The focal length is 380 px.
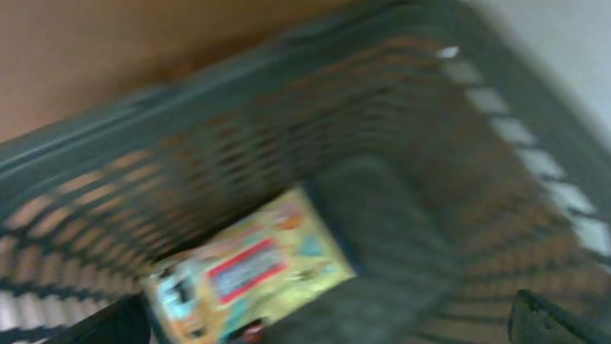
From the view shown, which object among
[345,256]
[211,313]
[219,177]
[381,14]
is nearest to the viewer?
[381,14]

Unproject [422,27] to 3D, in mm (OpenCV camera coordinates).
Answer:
(103, -127, 325)

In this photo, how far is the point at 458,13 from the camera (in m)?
0.303

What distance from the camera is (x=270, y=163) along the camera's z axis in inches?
16.22

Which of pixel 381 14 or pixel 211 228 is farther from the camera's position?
pixel 211 228

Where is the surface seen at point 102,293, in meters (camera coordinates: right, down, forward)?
(-0.200, 0.121, 0.382)

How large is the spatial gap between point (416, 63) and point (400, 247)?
24.3 cm

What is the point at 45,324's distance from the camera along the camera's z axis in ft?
0.987

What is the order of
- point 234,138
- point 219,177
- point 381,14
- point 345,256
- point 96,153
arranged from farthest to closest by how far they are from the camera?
point 345,256
point 219,177
point 234,138
point 381,14
point 96,153

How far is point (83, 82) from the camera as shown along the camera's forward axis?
0.336m

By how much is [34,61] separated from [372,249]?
39.4cm

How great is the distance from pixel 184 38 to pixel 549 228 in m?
0.358

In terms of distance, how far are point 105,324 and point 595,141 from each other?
311mm

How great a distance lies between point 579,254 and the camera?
264 millimetres

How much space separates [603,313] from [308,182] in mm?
351

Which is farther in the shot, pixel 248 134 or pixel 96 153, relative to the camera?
pixel 248 134

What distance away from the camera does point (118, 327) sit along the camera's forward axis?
8.3 cm

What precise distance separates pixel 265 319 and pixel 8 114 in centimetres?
31.1

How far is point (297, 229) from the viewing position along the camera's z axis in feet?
1.538

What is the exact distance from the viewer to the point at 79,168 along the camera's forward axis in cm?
27.9

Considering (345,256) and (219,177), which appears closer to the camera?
(219,177)

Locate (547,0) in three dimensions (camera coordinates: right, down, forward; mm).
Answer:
(281, -199, 417)

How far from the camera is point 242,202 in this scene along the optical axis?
1.464ft
